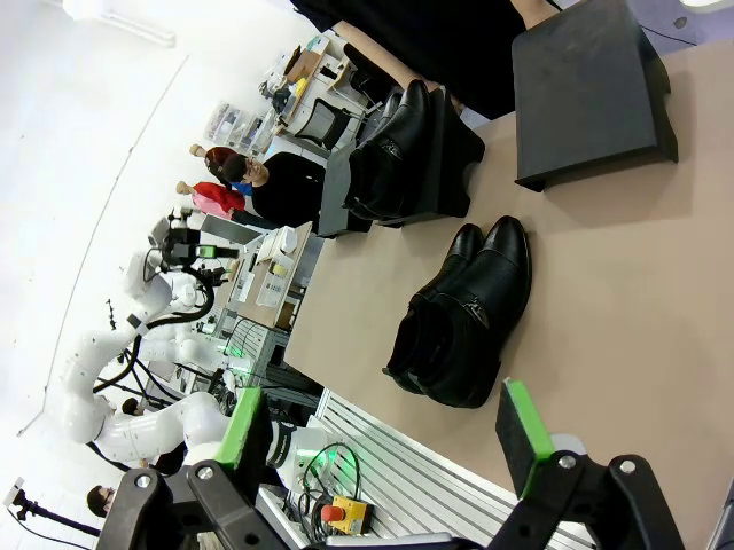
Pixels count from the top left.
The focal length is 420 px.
The spot at (688, 360) is how far from the camera (feet)? Return JSON.

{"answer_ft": 1.0}

Let me know the depth of the spot at (298, 44). (in feet) Return JSON.

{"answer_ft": 17.5}

camera to the spot at (287, 142) distance pls
(in feet) Return JSON.

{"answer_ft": 17.5}

